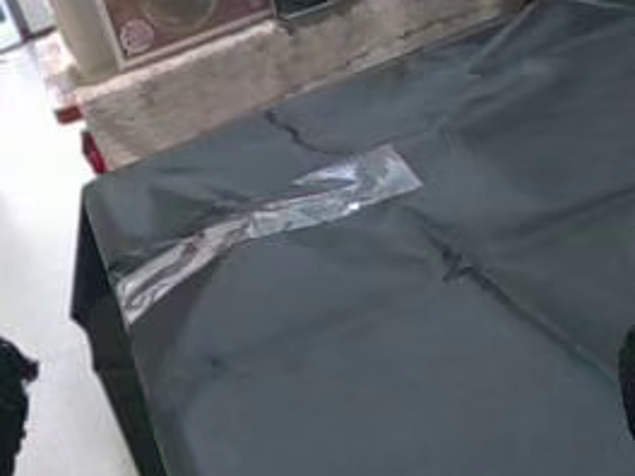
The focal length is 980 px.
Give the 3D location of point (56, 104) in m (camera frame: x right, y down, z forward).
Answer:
(-0.284, -0.144, 1.062)

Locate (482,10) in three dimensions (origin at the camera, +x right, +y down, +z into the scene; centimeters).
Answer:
(18.3, -25.3, 112.2)

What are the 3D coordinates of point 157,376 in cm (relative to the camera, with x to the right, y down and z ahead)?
(-6.8, 5.9, 41.3)

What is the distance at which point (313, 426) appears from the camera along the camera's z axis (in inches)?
13.48

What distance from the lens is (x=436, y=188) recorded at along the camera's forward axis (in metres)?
0.496

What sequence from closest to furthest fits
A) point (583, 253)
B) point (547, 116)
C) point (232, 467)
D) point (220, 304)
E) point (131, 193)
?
point (232, 467) < point (583, 253) < point (220, 304) < point (547, 116) < point (131, 193)

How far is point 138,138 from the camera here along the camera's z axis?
41.65 inches

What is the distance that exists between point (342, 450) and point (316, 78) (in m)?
0.804

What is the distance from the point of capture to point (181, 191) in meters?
0.623

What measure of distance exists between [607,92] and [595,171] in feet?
0.325

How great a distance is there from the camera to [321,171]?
572 mm

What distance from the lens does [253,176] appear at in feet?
1.975

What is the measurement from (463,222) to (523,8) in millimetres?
344

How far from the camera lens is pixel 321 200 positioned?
528mm

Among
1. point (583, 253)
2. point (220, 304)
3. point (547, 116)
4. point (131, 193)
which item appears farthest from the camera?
point (131, 193)

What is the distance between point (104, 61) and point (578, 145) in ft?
2.353

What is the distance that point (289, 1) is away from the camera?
1067 mm

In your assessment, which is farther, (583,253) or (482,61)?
(482,61)

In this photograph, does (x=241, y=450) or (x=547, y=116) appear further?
(x=547, y=116)

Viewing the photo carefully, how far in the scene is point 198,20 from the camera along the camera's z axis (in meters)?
1.080

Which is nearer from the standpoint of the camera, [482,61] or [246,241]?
[246,241]

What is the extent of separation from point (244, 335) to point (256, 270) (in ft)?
0.207
